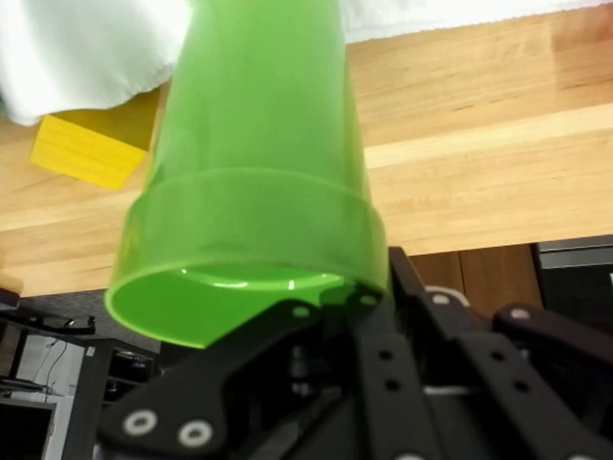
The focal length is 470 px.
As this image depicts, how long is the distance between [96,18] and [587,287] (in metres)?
2.343

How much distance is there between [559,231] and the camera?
435mm

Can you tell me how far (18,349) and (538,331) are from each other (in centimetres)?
502.2

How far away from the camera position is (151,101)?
0.851ft

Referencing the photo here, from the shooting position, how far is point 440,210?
0.407 meters

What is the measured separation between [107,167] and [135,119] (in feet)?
0.108

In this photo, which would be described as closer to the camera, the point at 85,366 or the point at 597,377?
the point at 597,377

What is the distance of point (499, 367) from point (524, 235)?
0.390 m

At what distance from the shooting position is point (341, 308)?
0.132 meters

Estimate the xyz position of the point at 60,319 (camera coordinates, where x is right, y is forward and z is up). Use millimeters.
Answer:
(-2303, 4329, -840)

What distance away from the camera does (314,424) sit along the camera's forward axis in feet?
0.288

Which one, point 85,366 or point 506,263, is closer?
point 506,263

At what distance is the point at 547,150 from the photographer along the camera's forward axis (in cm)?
32.7

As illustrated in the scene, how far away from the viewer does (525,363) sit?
0.096 m

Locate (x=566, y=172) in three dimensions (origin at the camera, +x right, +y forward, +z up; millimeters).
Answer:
(191, 349, 43)

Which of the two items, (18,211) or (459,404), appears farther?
(18,211)

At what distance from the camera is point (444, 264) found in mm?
2510
